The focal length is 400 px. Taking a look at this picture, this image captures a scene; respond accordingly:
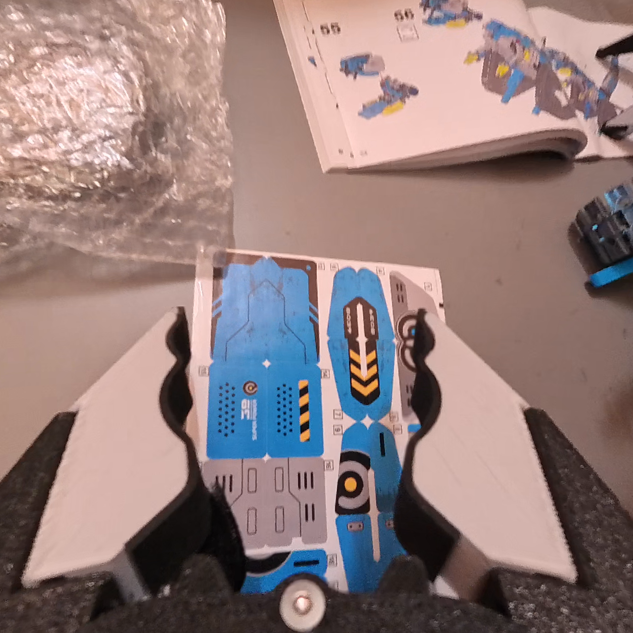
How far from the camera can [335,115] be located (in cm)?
24.1

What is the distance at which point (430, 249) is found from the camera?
0.231m

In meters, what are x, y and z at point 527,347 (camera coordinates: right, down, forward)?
(0.118, 0.019, 0.226)

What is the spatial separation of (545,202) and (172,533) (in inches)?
11.38

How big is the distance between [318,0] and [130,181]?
0.198 m

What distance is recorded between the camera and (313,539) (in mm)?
161

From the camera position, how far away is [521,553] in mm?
59

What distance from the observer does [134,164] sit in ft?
0.507

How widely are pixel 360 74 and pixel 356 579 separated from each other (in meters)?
0.271

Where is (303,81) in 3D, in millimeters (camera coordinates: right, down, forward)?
(-8, -135, 245)

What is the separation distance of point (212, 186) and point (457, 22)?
0.699 feet

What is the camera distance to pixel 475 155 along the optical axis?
0.253 metres

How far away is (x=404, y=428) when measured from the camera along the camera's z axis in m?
0.189

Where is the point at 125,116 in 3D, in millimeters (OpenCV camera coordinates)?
(-72, -74, 156)

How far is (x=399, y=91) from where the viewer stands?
25.2 centimetres

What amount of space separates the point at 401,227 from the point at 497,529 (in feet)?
0.619

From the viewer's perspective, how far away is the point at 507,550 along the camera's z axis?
60 millimetres
